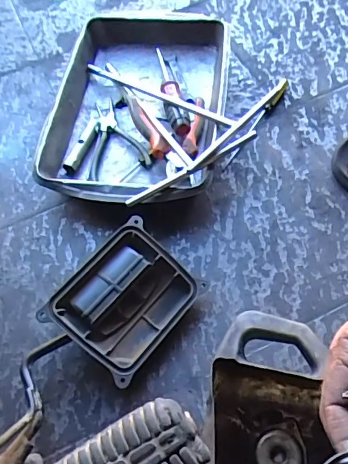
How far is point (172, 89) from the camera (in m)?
0.702
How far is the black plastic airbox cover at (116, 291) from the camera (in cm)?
55.0
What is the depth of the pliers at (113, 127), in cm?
68.6
